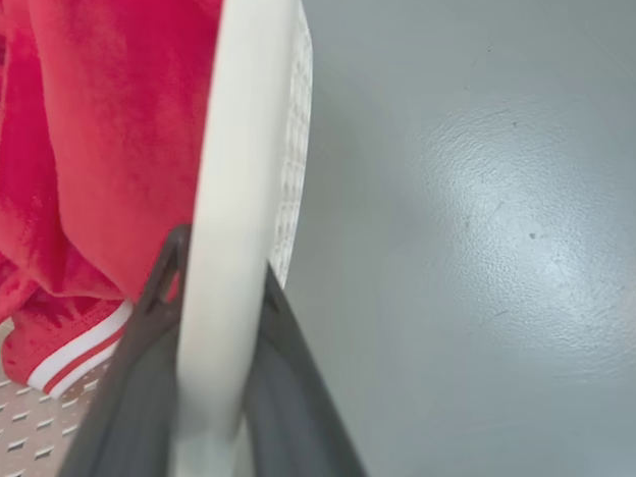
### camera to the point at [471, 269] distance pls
around 22.6 centimeters

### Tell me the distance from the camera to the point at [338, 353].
around 23.8 centimeters

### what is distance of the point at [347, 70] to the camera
around 22.0 centimeters

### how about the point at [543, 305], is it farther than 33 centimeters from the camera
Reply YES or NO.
NO

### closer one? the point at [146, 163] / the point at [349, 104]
the point at [146, 163]

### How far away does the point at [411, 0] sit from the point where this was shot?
around 21.3 centimeters

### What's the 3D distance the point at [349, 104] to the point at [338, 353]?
around 11.1 centimeters

